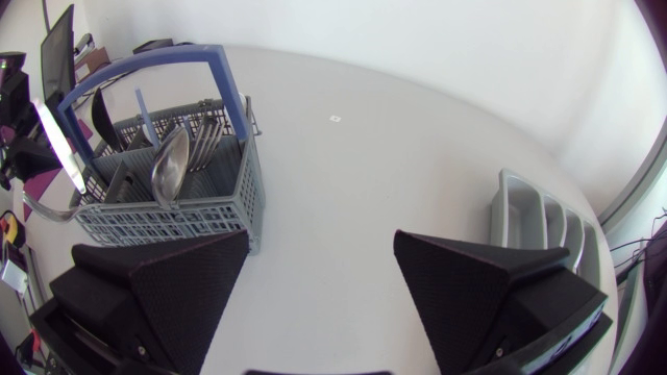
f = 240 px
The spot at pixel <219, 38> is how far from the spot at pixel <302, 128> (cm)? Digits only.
65.7
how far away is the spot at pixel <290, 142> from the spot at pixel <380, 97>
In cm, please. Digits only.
24.5
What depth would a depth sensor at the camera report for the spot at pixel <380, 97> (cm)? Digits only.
49.8
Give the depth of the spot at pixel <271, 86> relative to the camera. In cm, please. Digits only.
50.9
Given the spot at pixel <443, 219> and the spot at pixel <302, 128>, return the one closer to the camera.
spot at pixel <443, 219>
